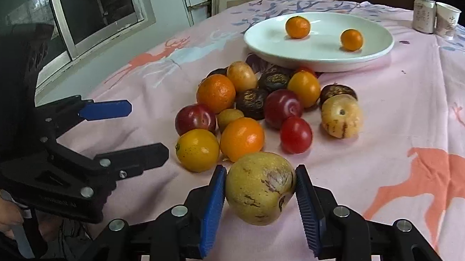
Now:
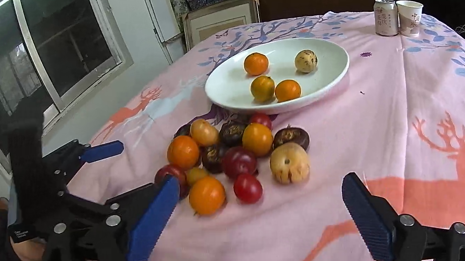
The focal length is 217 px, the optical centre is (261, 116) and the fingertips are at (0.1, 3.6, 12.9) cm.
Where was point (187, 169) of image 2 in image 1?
[220, 110]
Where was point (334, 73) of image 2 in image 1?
[380, 46]
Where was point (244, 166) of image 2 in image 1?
[293, 110]
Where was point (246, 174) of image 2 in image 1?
[296, 118]
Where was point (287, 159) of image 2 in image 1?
[342, 109]
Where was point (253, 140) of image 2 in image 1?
[301, 88]
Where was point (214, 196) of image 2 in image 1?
[252, 140]
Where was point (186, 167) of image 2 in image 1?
[218, 107]
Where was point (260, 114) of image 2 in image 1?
[305, 68]
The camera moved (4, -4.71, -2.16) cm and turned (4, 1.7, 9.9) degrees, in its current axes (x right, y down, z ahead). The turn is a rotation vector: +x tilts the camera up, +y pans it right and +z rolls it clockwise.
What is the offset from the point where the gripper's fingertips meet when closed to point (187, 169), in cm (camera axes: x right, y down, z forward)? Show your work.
Same point in image 1: (220, 110)
Lens distortion: too large to triangulate
Depth by eye ~ 25.5 cm
Right of the camera ~ -9.3 cm
Down from the camera ~ 6.6 cm
From the fingertips = (right, down, depth) - fingertips = (-9.3, 6.6, 25.5) - (0.1, 3.6, 12.9) = (-9.4, 3.0, 12.6) cm
Between the fingers? no
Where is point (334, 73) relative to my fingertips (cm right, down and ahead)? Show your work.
Same point in image 1: (380, 46)
Lens distortion: too large to triangulate
Depth by eye ~ 32.7 cm
Right of the camera ~ 11.6 cm
Down from the camera ~ -6.9 cm
From the fingertips = (right, down, depth) - fingertips = (11.6, -6.9, 32.7) - (0.1, 3.6, 12.9) = (11.5, -10.5, 19.8) cm
Between the fingers? no
